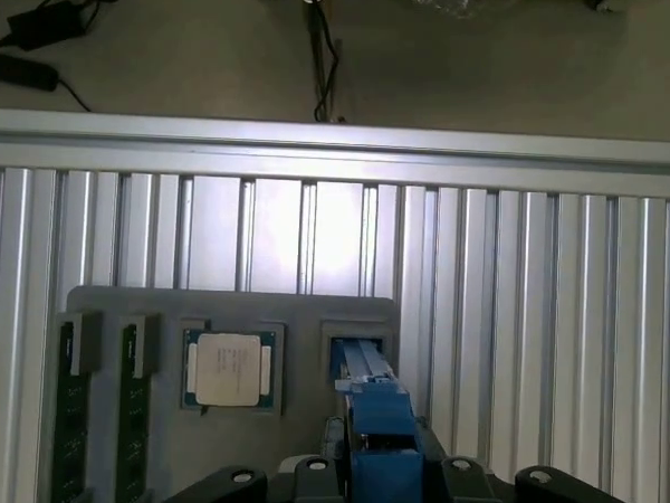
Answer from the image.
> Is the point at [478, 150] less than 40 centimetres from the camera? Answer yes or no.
yes
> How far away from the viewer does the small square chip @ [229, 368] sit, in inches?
It's about 10.0 inches away.
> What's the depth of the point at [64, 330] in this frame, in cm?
Its depth is about 24.4 centimetres.
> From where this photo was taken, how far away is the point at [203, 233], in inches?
11.0 inches from the camera.
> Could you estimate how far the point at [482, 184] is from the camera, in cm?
Approximately 28.3 centimetres.
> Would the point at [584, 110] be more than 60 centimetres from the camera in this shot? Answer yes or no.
yes
